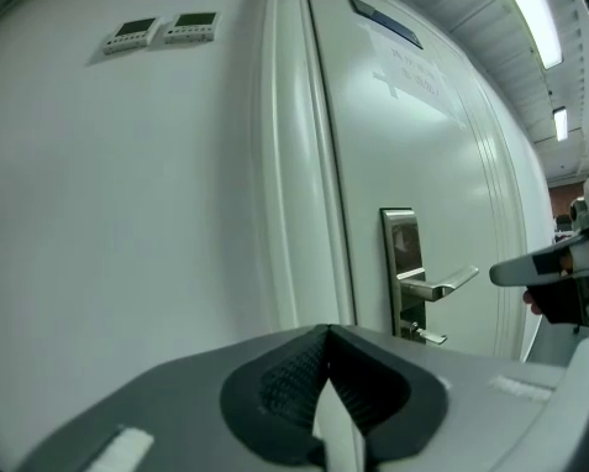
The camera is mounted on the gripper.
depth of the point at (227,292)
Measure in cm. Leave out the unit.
18.8
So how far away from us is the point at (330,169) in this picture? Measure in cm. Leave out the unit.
23.0
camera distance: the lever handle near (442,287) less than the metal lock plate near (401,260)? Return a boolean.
True
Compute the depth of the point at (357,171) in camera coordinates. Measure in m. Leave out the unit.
0.240
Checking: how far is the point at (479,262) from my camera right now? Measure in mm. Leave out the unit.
319
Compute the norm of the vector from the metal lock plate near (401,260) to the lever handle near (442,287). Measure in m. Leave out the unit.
0.068
